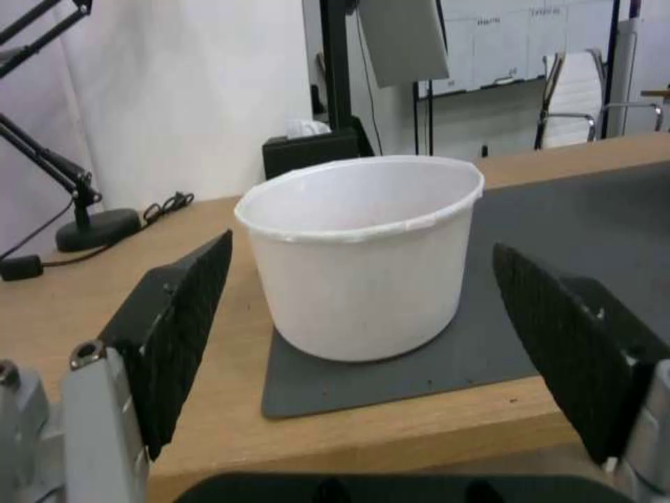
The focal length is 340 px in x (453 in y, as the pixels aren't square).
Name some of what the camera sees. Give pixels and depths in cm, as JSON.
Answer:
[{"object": "bowl", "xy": [363, 255], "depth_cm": 22.7}]

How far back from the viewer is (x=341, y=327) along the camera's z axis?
0.255 metres

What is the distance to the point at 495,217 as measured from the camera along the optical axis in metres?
0.491

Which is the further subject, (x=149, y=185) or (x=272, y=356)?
(x=149, y=185)

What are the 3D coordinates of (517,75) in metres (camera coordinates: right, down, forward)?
(1.555, -1.121, 2.863)

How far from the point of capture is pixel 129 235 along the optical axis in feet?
2.158

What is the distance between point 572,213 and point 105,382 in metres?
0.555

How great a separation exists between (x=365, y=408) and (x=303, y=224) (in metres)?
0.203

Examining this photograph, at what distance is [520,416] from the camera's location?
21.6cm

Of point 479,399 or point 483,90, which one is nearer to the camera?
point 479,399

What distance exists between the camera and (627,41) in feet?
9.454

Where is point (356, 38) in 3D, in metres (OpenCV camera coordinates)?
(0.187, -1.322, 2.801)

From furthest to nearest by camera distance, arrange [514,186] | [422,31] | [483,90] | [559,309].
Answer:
1. [483,90]
2. [422,31]
3. [514,186]
4. [559,309]

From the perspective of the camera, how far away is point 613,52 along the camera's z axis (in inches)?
115.44

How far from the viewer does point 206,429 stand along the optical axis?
0.242 metres

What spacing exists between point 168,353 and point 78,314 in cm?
42.8

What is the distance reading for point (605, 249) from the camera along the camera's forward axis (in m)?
0.372

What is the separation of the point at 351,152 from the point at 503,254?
0.617 meters
